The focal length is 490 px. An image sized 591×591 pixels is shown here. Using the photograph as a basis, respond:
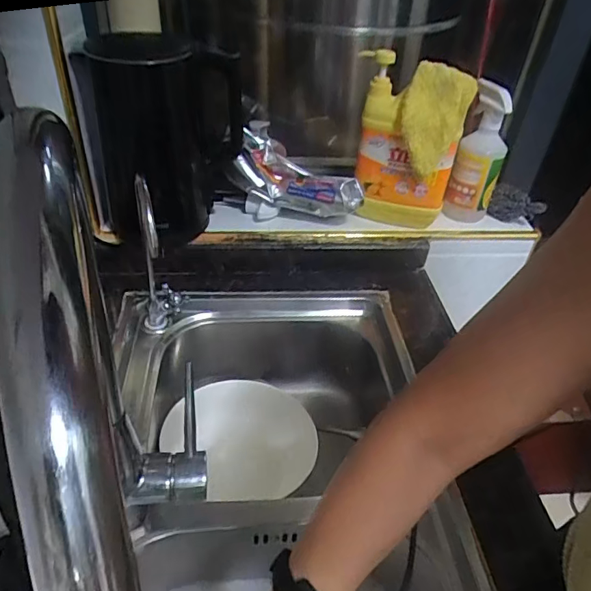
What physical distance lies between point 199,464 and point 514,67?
0.81m

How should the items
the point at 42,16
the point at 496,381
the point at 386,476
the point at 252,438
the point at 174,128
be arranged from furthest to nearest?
the point at 174,128
the point at 252,438
the point at 42,16
the point at 386,476
the point at 496,381

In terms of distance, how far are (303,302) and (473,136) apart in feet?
1.27

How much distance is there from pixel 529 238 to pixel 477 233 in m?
0.09

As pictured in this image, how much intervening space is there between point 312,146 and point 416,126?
1.478 ft

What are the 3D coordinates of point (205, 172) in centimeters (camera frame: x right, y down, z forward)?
(-14.8, -20.3, 80.6)

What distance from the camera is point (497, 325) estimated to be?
1.055 feet

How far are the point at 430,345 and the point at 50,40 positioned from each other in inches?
24.56

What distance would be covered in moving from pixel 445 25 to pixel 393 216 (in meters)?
0.56

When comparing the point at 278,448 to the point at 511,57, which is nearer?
the point at 278,448

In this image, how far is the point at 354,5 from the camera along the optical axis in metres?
1.04

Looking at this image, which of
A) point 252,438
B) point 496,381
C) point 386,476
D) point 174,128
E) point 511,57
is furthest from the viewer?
point 174,128

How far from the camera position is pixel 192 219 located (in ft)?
4.03

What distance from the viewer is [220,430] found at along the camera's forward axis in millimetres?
699

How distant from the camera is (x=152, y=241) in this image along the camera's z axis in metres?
0.50

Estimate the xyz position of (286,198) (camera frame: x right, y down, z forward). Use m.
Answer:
(-0.015, -0.156, 0.790)

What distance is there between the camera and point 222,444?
0.70 meters

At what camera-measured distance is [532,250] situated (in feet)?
2.77

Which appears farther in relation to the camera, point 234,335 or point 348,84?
point 348,84

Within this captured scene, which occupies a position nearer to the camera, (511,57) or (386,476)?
(386,476)

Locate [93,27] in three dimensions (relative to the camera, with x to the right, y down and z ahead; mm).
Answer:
(-289, -383, 700)

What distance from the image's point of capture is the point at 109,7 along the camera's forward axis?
711mm

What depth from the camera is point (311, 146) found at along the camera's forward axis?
112.8 cm
